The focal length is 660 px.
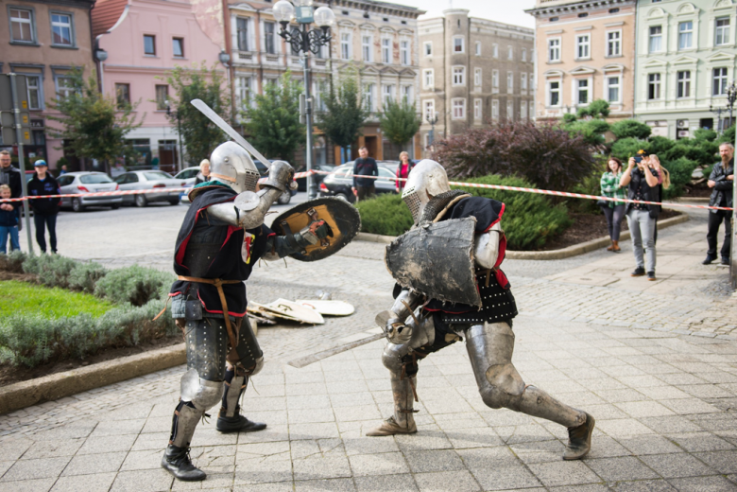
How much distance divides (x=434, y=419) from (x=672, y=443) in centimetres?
140

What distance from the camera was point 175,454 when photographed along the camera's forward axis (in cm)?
351

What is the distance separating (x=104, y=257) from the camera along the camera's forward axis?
11.4 metres

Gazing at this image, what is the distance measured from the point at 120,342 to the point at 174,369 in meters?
0.54

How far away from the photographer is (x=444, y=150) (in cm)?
1422

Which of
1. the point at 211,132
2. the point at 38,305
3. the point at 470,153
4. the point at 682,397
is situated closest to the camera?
the point at 682,397

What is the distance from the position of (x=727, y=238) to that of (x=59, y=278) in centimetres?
952

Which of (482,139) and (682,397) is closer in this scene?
(682,397)

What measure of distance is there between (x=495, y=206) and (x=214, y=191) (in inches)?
59.4

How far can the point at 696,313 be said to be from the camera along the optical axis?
6973mm

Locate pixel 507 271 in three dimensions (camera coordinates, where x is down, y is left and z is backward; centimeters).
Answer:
(37, -204, -966)

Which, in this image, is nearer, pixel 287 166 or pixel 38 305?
pixel 287 166

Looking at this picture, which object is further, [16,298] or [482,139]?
[482,139]

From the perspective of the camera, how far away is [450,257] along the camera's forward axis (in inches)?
131

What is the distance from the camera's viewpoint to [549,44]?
164 ft

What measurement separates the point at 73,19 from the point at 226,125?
31.9 meters

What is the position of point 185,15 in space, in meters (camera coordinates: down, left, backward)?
(-12.42, 9.87, -35.56)

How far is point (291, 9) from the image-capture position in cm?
1486

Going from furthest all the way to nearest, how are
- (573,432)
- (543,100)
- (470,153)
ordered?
(543,100) > (470,153) > (573,432)

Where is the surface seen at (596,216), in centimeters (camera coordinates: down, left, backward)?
(-66, -503, -1451)

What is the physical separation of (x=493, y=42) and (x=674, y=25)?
2234 centimetres

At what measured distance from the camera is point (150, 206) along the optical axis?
2350cm

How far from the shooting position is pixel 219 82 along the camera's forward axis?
32.7 meters
